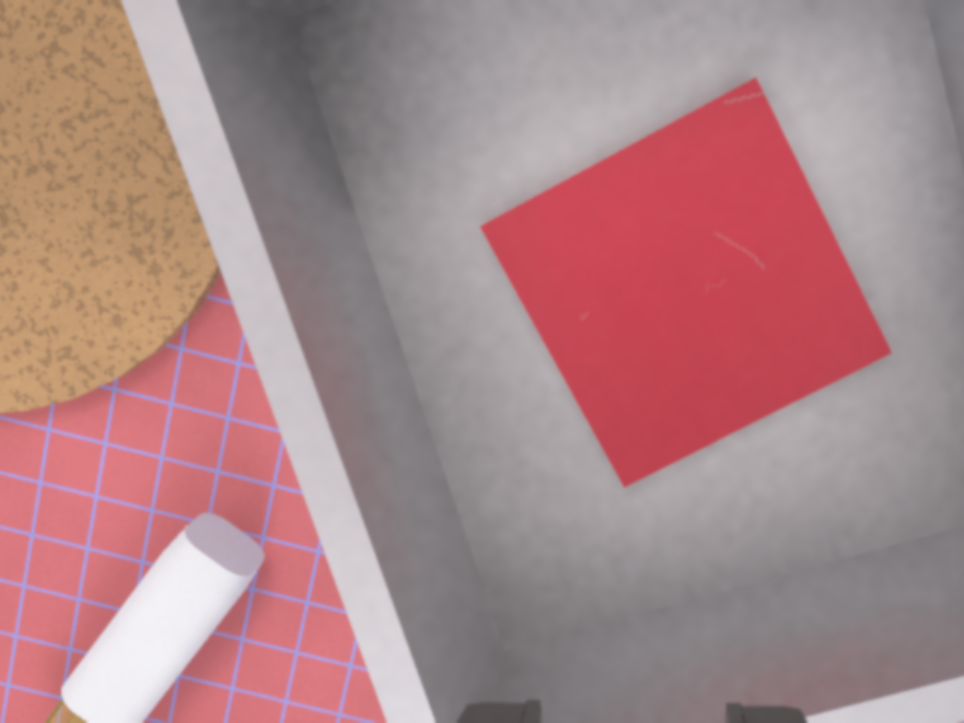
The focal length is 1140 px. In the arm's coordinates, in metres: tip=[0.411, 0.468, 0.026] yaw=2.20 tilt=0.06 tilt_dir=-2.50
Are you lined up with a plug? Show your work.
Plug: at (161, 624)
Spot straight below the gripper: (635, 515)
Offset right in the picture: about -0.076 m
Offset up in the picture: about -0.015 m
Picture right, in the arm's axes = (cos(yaw), sin(yaw)) = (cos(2.20), sin(2.20)) = (-0.589, 0.808)
Picture up, in the arm's axes = (-sin(yaw), cos(yaw)) = (-0.808, -0.589)
Move = offset right * picture right + offset up * picture up = -0.076 * (-0.589, 0.808) + (-0.015) * (-0.808, -0.589) = (0.057, -0.053) m
Goal = tip + move = (0.411, 0.468) + (0.057, -0.053) = (0.468, 0.415) m
Distance to move = sqrt(0.057^2 + (-0.053)^2) = 0.078 m
Lined up (within 0.02 m)? 0.078 >= 0.02, so no
